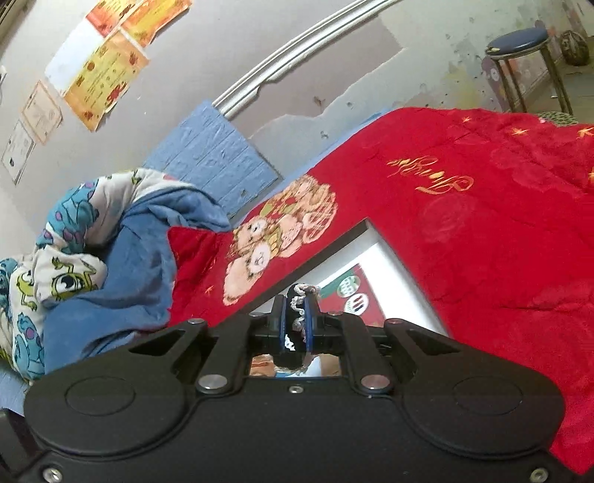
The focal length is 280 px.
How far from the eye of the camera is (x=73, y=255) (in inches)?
22.12

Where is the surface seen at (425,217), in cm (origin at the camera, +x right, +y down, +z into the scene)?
(15.8, -2.1, 31.2)

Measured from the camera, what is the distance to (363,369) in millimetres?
61

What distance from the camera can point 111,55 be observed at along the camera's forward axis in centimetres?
73.2

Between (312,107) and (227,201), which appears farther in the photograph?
(227,201)

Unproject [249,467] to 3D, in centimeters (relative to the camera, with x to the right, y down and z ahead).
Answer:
(-0.8, 3.8, 3.2)

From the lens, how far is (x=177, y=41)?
767mm

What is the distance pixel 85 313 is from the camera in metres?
0.504

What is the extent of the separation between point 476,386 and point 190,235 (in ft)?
2.507

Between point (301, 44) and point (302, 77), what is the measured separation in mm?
133

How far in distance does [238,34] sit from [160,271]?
0.850 meters

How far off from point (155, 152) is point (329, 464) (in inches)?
43.46

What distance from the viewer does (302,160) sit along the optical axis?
39.74 inches

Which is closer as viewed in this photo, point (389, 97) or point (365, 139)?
point (365, 139)

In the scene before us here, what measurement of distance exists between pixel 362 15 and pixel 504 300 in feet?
3.562

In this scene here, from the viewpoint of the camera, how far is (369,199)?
1.442 ft

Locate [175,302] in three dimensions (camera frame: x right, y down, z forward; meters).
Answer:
(-0.319, 0.179, 0.669)

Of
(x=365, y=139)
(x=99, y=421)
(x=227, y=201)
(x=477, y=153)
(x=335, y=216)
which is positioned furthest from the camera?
(x=227, y=201)

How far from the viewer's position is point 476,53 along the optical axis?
0.861 meters

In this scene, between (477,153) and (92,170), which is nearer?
(477,153)

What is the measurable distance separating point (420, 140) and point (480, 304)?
36.2cm

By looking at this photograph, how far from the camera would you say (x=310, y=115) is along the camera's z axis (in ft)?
3.100

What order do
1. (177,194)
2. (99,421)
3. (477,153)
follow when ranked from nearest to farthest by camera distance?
(99,421) < (477,153) < (177,194)
